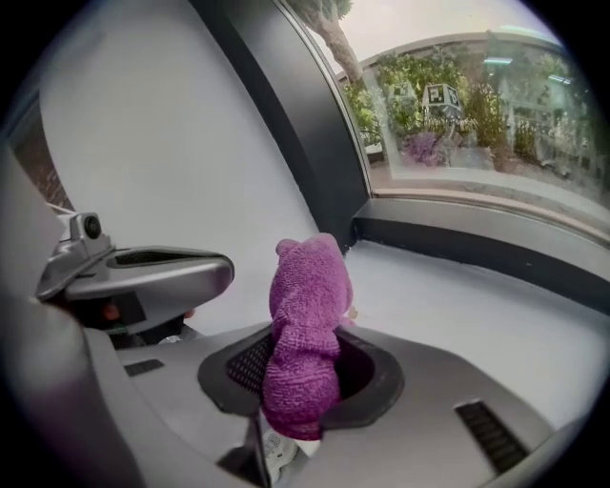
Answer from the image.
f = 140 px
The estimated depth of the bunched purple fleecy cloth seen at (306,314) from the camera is 6.7 cm.
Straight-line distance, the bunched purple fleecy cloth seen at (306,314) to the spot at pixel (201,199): 16.4 cm.
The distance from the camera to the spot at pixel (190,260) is 7.7 cm.
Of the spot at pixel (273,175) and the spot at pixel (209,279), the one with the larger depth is the spot at pixel (273,175).
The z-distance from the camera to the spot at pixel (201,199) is 13.9 cm.
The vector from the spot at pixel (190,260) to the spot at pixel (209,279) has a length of 1.7 cm.
